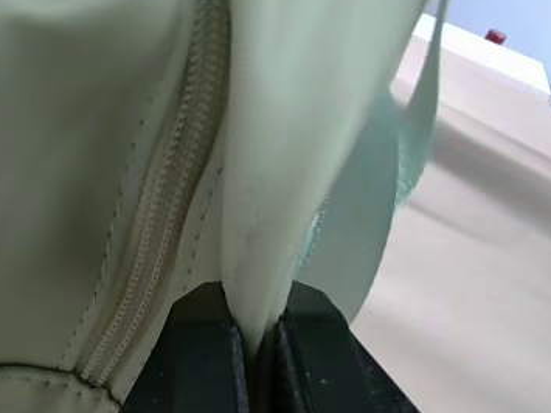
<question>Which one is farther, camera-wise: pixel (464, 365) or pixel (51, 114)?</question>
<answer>I think pixel (464, 365).</answer>
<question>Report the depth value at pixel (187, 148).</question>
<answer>9.6 cm, roughly.</answer>
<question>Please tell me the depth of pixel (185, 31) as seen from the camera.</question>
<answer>Estimated at 9.1 cm.</answer>
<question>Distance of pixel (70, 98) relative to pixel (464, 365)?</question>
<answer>It comes to 23.9 cm.</answer>
